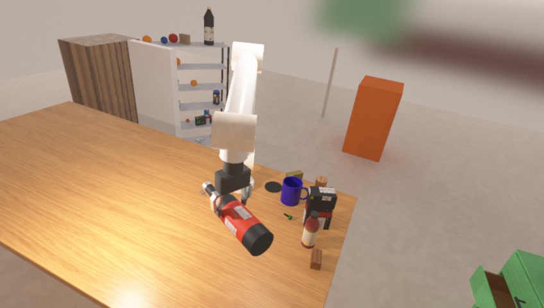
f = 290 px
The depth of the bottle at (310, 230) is 1.1 m.
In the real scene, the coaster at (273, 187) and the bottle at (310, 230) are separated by 0.4 m, point to point.
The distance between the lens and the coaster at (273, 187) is 1.4 m.
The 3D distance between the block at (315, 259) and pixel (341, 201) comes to 0.4 m.
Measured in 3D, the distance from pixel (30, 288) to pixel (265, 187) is 1.4 m.
